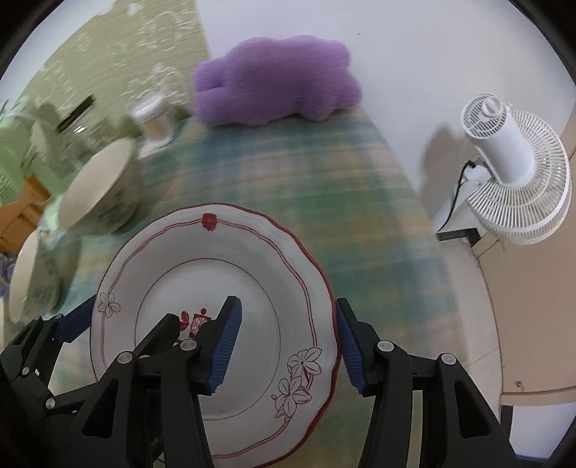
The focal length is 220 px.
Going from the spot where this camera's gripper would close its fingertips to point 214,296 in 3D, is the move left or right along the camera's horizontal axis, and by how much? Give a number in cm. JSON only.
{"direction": "left", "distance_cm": 4.8}

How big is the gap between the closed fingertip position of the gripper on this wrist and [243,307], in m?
0.028

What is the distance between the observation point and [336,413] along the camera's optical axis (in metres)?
0.115

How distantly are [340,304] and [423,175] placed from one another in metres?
0.567

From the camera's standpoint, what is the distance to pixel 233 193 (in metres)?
0.208

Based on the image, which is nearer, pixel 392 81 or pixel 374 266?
pixel 374 266

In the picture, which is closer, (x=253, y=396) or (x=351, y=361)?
(x=351, y=361)

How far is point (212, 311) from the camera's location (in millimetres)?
135

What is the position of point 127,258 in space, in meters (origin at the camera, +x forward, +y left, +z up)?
(0.135, 0.119, -0.009)

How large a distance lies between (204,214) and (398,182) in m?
0.182

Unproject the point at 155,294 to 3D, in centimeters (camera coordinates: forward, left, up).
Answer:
(14.2, 9.8, -3.6)

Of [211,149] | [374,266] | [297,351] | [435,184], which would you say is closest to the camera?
[297,351]

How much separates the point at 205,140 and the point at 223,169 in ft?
0.255

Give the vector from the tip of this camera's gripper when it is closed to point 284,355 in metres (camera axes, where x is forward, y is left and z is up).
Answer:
(-0.020, 0.002, -0.022)

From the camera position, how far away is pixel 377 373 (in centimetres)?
6.5

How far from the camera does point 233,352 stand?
0.401ft

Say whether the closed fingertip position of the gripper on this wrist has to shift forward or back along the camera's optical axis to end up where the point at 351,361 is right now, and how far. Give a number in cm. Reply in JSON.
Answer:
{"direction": "back", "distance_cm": 5.0}

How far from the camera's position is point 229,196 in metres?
0.207

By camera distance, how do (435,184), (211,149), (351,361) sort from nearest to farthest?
(351,361)
(211,149)
(435,184)

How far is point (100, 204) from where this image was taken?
14.0 cm

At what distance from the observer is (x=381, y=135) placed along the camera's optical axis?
0.766 feet

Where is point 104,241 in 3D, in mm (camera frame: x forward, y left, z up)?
(203, 221, 7)

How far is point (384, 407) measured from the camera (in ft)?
0.153

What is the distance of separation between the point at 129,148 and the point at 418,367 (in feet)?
0.908

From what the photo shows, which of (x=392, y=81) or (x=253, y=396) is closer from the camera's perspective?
(x=253, y=396)

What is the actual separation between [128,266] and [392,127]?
0.486 metres

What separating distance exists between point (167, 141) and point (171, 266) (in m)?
0.232
